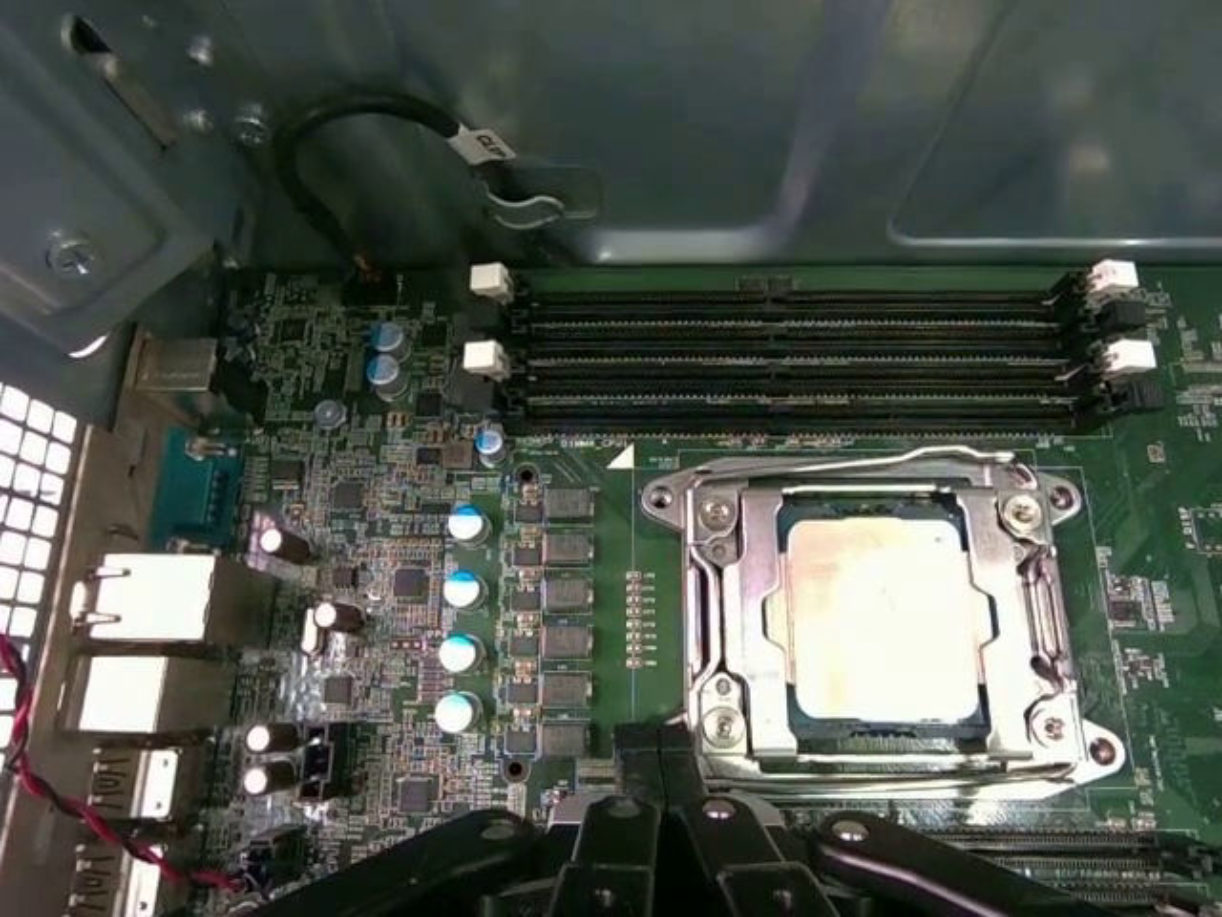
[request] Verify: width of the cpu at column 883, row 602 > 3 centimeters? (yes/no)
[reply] Yes.
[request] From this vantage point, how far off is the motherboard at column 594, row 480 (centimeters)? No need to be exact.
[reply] 18
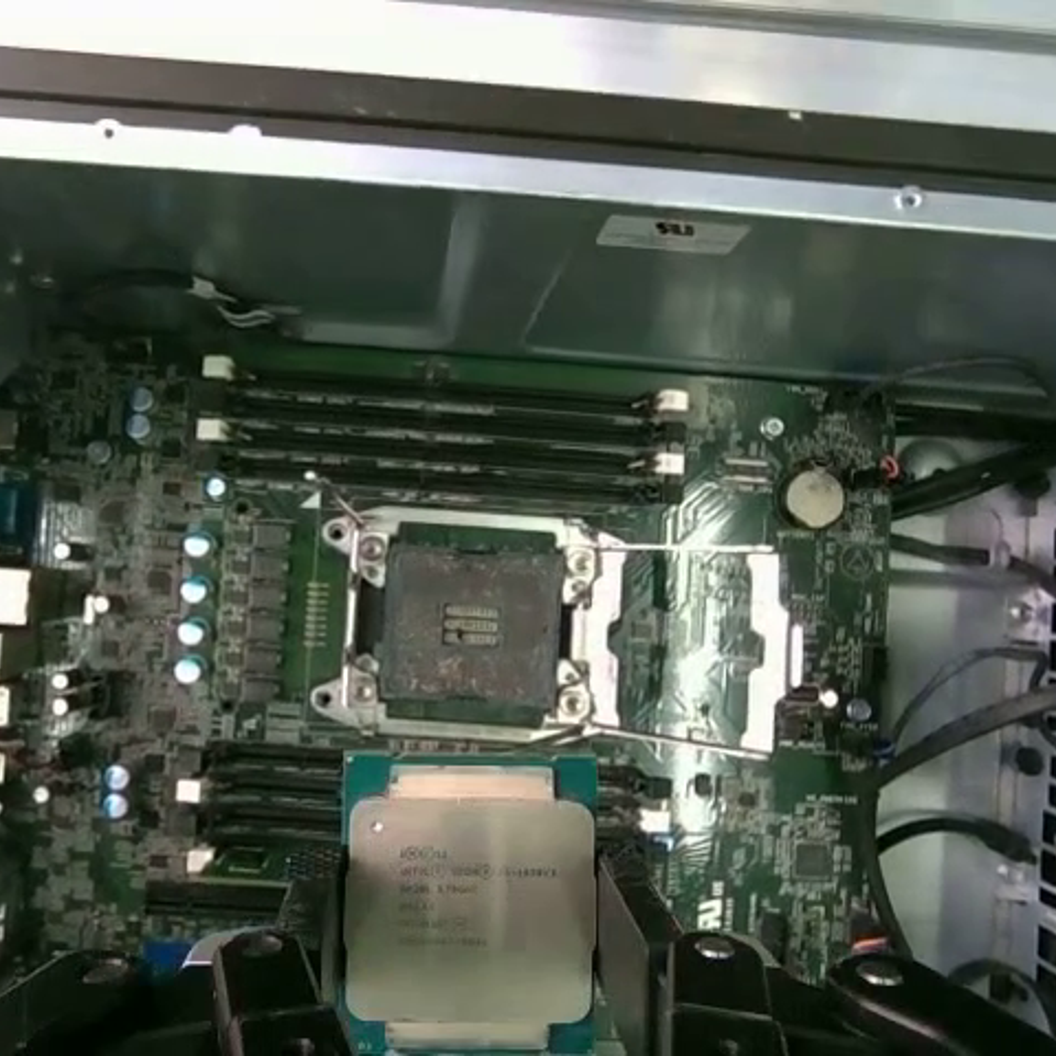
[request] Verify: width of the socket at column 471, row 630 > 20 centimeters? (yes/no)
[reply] No.
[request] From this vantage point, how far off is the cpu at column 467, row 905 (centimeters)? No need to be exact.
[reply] 15
